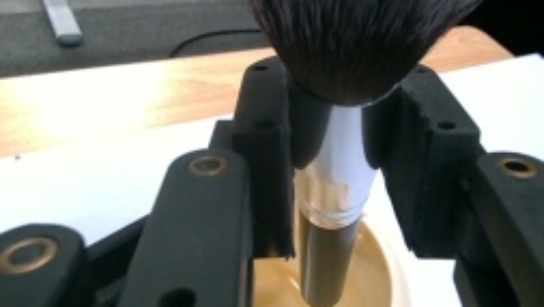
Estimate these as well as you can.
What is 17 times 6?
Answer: It is 102.
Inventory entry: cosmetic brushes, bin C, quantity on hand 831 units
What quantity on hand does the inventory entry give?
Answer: The entry gives a quantity on hand of 831 units.
Between point (536, 104) and the wooden strip near (16, 112), how far is it (inches)?
Answer: 19.7
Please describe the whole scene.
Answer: A black gripper is holding an upright brush with dark bristles and a shiny metallic band. Below it is a round, yellowish container on a white surface. A wood-coloured edge and a grey area with a dark cable are visible in the background.
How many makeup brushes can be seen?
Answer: Just one.
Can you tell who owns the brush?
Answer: No, the photo can't show that.
